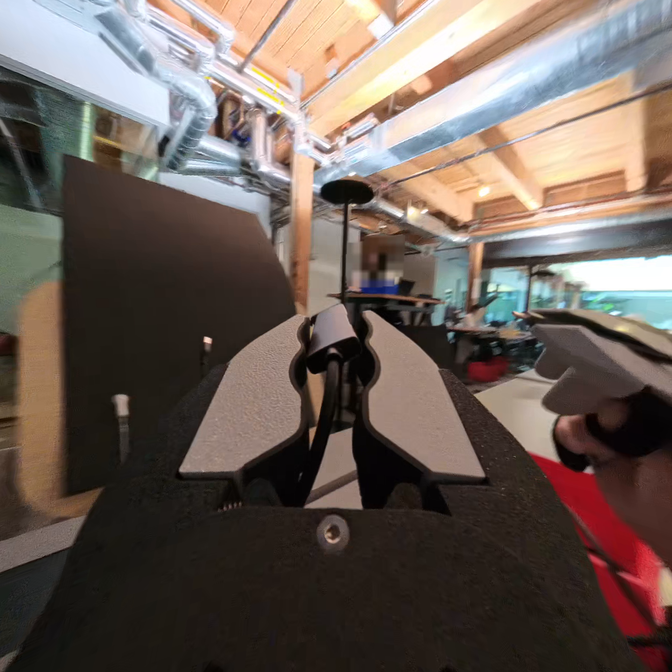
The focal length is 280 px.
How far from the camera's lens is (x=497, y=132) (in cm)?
347.0

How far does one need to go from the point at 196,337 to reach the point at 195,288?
0.07 metres

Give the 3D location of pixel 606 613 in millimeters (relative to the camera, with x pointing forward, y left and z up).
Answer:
(44, -43, -44)

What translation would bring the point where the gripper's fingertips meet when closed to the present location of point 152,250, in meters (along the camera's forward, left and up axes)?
(0.233, 0.245, 0.106)

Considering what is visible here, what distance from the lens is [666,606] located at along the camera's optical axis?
31.7cm

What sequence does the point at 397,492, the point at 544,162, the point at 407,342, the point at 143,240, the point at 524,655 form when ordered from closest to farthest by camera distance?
the point at 524,655, the point at 397,492, the point at 407,342, the point at 143,240, the point at 544,162

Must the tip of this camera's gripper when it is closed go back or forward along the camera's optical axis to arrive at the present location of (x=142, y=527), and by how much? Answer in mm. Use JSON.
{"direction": "back", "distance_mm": 91}

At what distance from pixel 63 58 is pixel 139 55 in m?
0.45

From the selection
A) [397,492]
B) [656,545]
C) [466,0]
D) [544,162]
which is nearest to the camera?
[397,492]

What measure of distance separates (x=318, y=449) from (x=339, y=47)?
3.60 meters

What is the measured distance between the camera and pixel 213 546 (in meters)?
0.05

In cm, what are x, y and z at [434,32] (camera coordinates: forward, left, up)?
(186.5, -65.2, 201.1)

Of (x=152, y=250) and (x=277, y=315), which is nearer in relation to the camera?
(x=152, y=250)

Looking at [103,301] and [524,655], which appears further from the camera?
[103,301]

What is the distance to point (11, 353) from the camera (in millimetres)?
4669

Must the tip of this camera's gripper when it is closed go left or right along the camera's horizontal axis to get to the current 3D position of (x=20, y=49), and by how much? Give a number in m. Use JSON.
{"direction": "left", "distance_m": 1.889}

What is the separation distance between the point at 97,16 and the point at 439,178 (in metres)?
4.64

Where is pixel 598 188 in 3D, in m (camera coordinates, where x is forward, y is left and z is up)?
(4.726, -4.397, 2.479)

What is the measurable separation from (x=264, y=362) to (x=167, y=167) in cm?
378.3

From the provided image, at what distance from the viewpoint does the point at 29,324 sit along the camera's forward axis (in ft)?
0.88

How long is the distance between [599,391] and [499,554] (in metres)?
0.17

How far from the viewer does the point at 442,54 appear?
2000mm

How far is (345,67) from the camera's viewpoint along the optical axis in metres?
2.56

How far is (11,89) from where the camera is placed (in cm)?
266.8

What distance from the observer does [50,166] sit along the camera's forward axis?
3.86 meters

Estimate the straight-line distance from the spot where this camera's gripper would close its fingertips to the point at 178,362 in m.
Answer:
0.28

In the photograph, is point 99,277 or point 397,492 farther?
point 99,277
